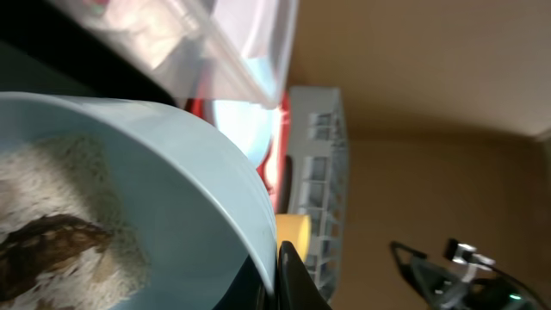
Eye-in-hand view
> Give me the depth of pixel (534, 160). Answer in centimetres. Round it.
Roughly 102cm.
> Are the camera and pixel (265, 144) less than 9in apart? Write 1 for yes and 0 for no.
0
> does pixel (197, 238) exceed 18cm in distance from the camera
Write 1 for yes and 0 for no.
0
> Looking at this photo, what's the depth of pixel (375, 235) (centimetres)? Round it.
111cm or so.
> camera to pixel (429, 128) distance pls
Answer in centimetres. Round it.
I'd estimate 104cm.
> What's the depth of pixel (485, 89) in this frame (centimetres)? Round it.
Maybe 76cm.
